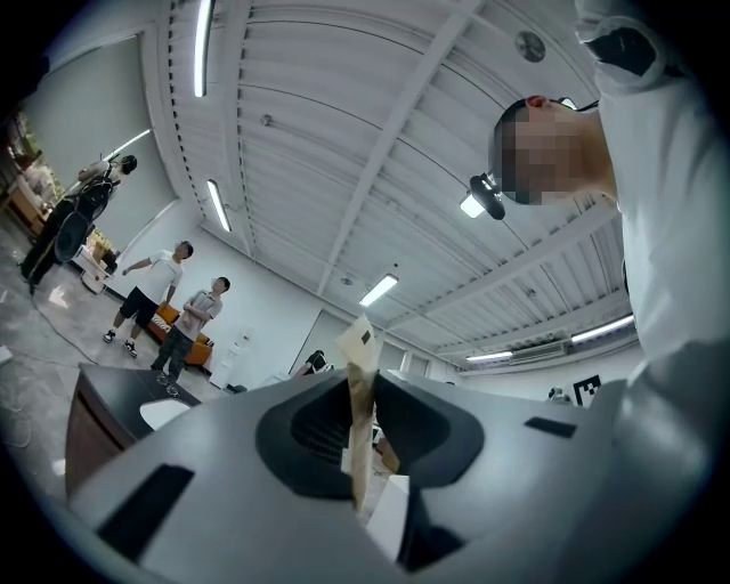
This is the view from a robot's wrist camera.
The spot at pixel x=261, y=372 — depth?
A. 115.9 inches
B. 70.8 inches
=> A. 115.9 inches
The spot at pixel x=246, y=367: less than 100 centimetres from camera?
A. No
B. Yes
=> A. No
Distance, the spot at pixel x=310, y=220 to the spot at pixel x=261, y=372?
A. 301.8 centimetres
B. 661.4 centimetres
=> A. 301.8 centimetres
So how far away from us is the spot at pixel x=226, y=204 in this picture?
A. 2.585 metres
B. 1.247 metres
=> A. 2.585 metres
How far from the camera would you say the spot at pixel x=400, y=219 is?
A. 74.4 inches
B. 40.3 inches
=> A. 74.4 inches
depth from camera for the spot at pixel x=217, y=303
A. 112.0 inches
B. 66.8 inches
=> B. 66.8 inches
